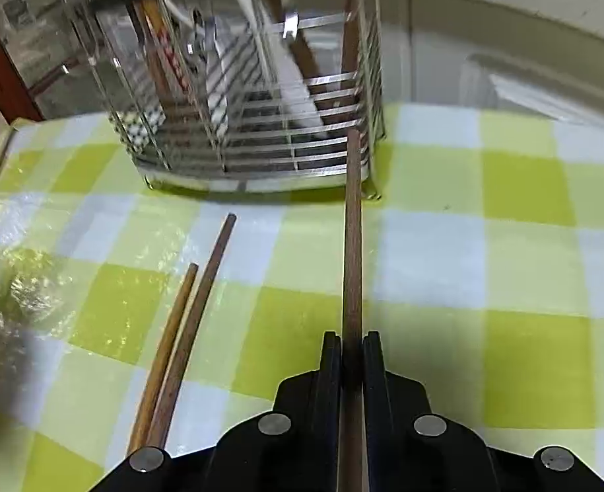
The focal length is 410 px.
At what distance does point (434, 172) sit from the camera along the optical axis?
23.6 centimetres

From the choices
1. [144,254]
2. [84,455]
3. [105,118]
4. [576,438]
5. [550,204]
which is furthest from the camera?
[105,118]

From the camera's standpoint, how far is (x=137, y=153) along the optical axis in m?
0.244

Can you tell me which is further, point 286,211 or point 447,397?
point 286,211

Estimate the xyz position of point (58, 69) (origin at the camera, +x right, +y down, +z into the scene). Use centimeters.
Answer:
(-66.4, -46.2, 87.2)

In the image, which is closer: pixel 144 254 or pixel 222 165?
pixel 222 165

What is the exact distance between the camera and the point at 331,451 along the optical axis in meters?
0.074

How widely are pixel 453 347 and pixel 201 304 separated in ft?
0.423

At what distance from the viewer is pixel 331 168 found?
20.9 centimetres

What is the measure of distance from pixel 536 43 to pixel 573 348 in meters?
0.263

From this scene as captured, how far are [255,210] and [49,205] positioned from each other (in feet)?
0.641

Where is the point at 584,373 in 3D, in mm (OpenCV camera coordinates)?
(129, 60, 149)

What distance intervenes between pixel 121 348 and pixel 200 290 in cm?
5.7

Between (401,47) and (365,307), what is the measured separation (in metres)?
0.308

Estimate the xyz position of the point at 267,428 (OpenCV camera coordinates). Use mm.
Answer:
(-8, 37, 77)

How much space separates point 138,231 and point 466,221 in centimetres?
20.3

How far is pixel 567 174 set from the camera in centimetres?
21.7

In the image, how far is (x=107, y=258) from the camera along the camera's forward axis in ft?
0.807

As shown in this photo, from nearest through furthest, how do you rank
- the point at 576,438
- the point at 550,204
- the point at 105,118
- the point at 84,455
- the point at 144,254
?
the point at 576,438
the point at 84,455
the point at 550,204
the point at 144,254
the point at 105,118

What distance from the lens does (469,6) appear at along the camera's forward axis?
0.293 metres

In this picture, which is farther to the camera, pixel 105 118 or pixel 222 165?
pixel 105 118

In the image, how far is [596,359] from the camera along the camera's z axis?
0.494 feet

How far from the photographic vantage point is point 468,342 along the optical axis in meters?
0.172
